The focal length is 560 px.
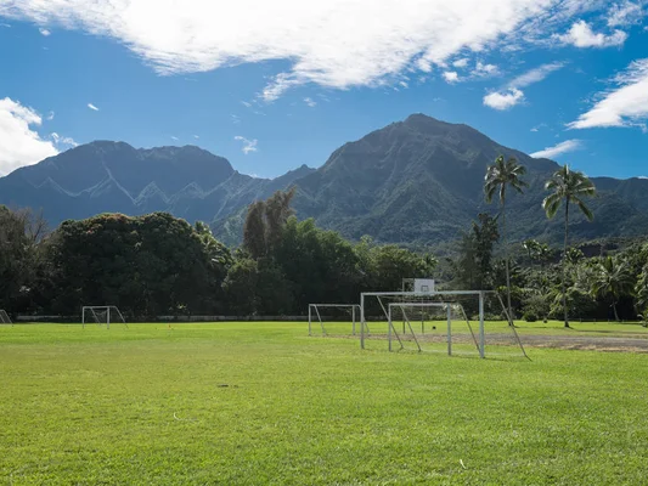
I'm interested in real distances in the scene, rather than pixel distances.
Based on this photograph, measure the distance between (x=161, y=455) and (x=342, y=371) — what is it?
881 cm

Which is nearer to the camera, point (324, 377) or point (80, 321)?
point (324, 377)

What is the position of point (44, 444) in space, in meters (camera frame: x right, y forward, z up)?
(-3.41, 6.79, -2.45)

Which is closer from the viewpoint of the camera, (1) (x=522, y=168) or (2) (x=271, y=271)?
(1) (x=522, y=168)

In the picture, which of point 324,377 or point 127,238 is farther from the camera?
point 127,238

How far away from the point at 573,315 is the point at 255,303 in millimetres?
40664

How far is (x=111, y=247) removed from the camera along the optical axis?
63461 mm

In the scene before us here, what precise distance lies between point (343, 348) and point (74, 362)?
429 inches

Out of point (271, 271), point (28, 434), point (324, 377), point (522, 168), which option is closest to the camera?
point (28, 434)

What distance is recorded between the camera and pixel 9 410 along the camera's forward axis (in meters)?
8.95

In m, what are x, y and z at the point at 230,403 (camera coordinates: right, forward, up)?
(-1.60, 9.52, -2.75)

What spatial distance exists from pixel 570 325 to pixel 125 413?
5638 centimetres

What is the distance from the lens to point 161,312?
65.5 m

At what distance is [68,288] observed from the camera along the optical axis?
60784 millimetres

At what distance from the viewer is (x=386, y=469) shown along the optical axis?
19.1 ft

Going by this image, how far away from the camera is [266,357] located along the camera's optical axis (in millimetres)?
18443

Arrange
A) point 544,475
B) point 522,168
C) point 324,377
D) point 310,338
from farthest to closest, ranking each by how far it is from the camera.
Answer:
point 522,168, point 310,338, point 324,377, point 544,475

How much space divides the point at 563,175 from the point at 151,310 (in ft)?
150

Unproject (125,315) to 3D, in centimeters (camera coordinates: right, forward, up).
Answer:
(-2178, 6132, -796)

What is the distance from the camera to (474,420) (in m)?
8.20

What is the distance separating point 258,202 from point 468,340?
52.8 metres

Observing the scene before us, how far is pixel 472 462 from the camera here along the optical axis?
6.09m

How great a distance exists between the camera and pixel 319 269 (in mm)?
79497
